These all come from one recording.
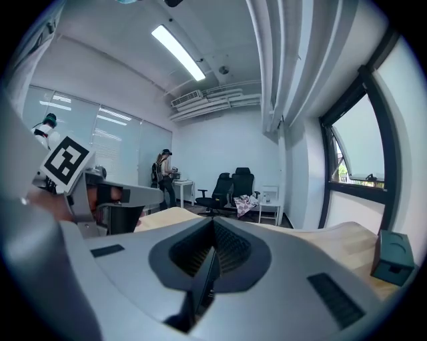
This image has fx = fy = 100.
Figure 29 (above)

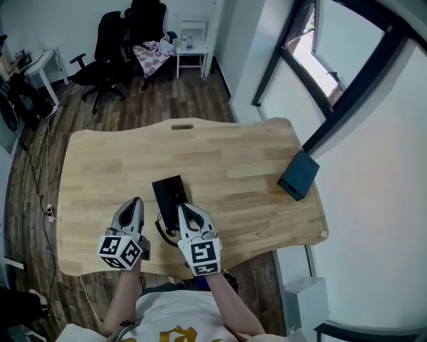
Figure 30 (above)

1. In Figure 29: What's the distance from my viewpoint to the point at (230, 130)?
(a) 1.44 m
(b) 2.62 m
b
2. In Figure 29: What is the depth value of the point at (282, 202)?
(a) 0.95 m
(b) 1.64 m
b
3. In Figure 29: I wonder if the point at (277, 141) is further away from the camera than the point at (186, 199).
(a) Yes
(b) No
b
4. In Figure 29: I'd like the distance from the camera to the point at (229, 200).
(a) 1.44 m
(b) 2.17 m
b
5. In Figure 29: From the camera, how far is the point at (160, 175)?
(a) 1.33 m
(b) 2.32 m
b
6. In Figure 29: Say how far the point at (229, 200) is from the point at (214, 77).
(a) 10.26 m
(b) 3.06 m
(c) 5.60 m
b
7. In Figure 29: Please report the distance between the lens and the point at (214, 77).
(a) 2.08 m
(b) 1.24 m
a
